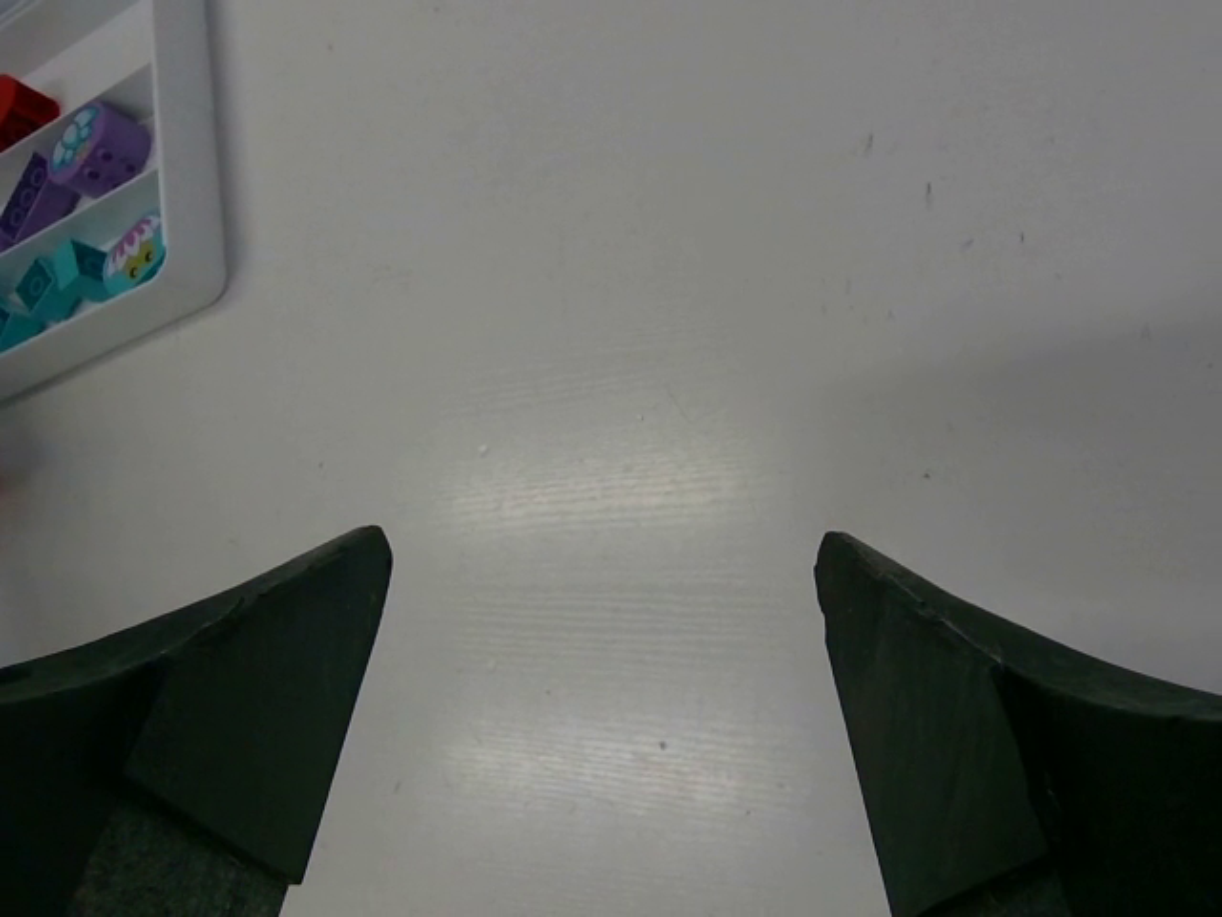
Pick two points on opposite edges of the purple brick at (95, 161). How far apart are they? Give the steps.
Physical size ≈ 6.0 cm
Edges: (79, 190), (124, 115)
Apparent size = √((124 − 79)² + (190 − 115)²) = 87 px
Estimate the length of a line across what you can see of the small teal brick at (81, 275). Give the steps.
Physical size ≈ 3.5 cm
Edges: (81, 243), (81, 297)
Apparent size = 297 − 243 = 54 px
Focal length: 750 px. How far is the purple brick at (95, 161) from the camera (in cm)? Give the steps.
Distance from the camera = focal length × physical size / apparent size = 750 × 6.0 / 87 = 51.7 cm
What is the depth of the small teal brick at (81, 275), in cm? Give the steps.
Distance from the camera = focal length × physical size / apparent size = 750 × 3.5 / 54 = 48.6 cm
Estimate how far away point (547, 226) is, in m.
0.387
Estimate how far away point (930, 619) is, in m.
0.095
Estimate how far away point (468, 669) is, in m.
0.370
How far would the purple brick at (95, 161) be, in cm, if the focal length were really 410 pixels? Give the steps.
Distance from the camera = focal length × physical size / apparent size = 410 × 6.0 / 87 = 28.3 cm
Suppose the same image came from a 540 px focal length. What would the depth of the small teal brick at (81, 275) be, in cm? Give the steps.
Distance from the camera = focal length × physical size / apparent size = 540 × 3.5 / 54 = 35.0 cm
